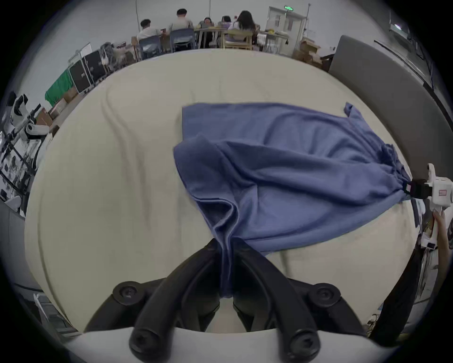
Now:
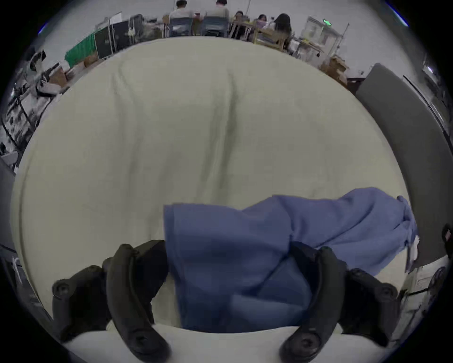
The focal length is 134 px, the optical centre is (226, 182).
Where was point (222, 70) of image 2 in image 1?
[195, 85]
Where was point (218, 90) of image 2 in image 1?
[194, 102]
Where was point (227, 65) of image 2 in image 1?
[198, 79]
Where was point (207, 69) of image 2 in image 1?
[183, 87]
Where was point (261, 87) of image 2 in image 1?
[228, 91]
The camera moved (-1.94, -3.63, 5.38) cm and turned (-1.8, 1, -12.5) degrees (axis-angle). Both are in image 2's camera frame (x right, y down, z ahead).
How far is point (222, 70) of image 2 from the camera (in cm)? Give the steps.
In image 1: (195, 85)
Lens distortion: too large to triangulate
Depth ~ 22.7 cm
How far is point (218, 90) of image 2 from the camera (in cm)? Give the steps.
In image 1: (194, 102)
Lens distortion: too large to triangulate
Depth ~ 18.4 cm
